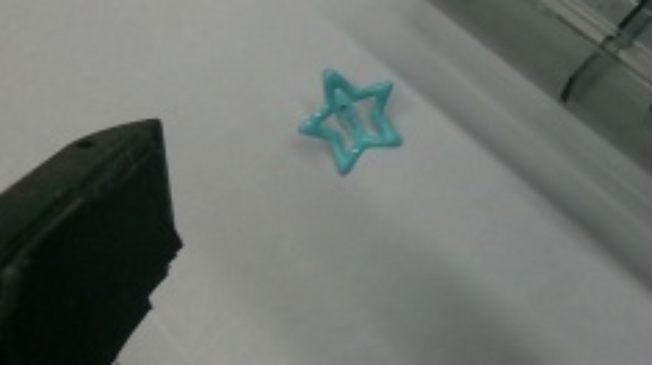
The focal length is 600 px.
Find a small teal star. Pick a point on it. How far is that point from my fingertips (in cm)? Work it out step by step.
Where the fingertips would meet: pixel (457, 139), depth ≈ 11.2 cm
Small teal star: pixel (366, 136), depth ≈ 17.5 cm
Ahead = object depth − fingertip depth = 17.5 − 11.2 = 6.3 cm
Right of the fingertips ≈ -2.2 cm
Down from the fingertips ≈ 0.3 cm
Straight-line distance = √(ahead² + right² + down²) = √(6.3² + (-2.2)² + 0.3²) = 6.7 cm
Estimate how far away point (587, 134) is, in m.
0.17
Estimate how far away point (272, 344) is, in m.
0.15
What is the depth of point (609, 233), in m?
0.16
